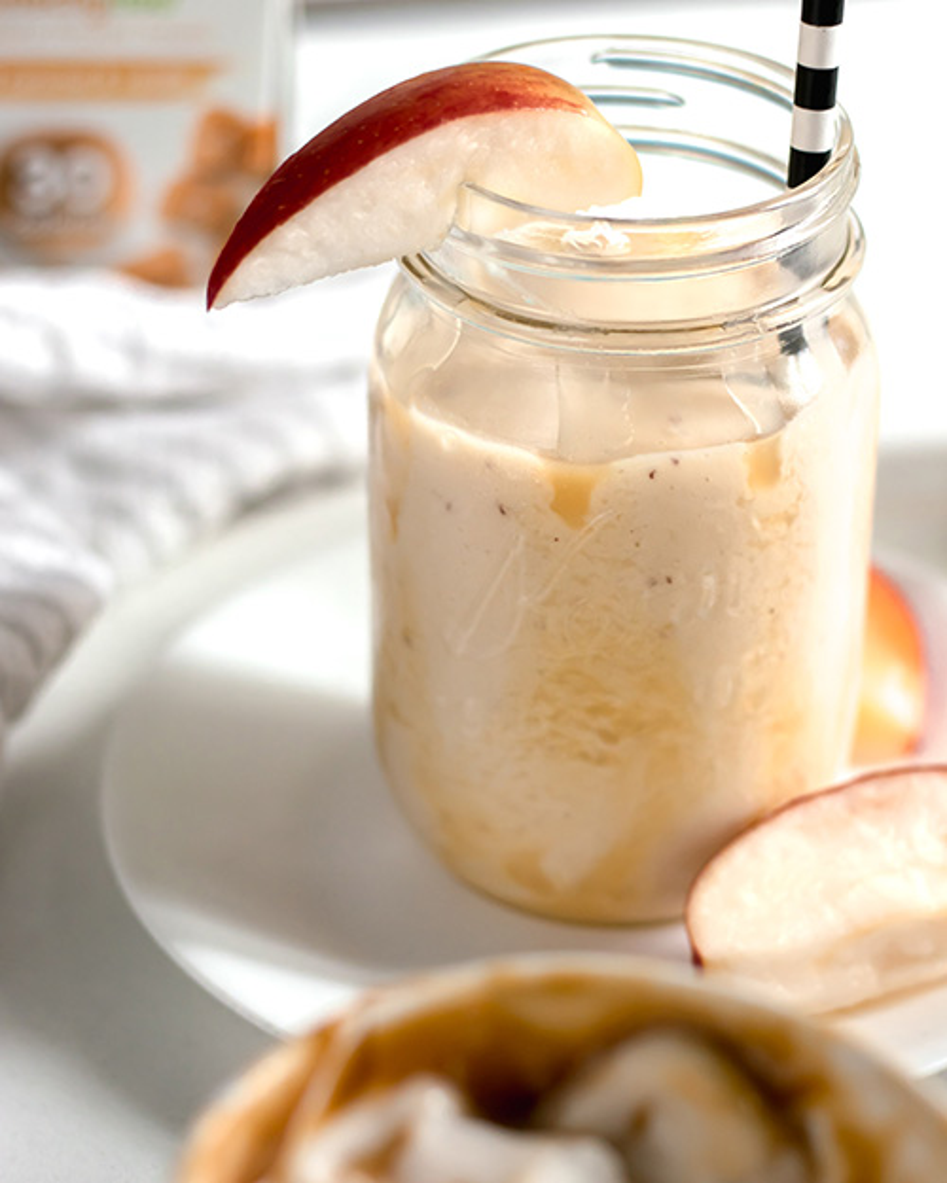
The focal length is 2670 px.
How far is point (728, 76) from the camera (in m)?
0.466
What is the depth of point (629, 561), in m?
0.422
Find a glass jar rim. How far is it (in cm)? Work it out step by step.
Position in the image: (678, 231)
Opposite edges: (459, 201), (857, 156)
Span in pixels = √((857 - 459)² + (201 - 156)²) = 401 px
Physical span ≈ 6.2 cm
Distance from the camera = focal length × physical span / span in pixels = 2670 × 6.2 / 401 = 41.3 cm
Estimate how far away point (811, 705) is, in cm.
45.2
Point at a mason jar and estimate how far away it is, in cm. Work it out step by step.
Position in the image: (627, 498)
Opposite edges: (559, 915), (696, 44)
Span in pixels = √((696 - 559)² + (915 - 44)²) = 882 px
Physical span ≈ 14.3 cm
Distance from the camera = focal length × physical span / span in pixels = 2670 × 14.3 / 882 = 43.3 cm
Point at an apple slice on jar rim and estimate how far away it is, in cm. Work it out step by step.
Position in the image: (421, 175)
Opposite edges: (213, 269), (599, 114)
Span in pixels = √((599 - 213)² + (269 - 114)²) = 416 px
Physical span ≈ 6.4 cm
Distance from the camera = focal length × physical span / span in pixels = 2670 × 6.4 / 416 = 41.1 cm
